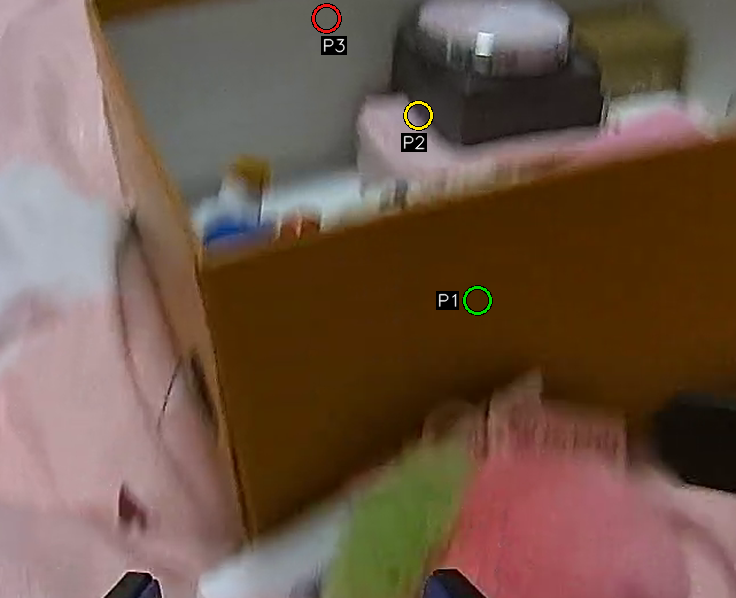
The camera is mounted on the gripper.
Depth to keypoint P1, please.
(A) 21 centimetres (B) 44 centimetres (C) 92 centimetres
A
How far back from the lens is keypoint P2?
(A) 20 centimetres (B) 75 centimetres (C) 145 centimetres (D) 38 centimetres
D
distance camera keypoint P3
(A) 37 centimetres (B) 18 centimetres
A
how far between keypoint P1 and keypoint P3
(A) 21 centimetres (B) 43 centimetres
A
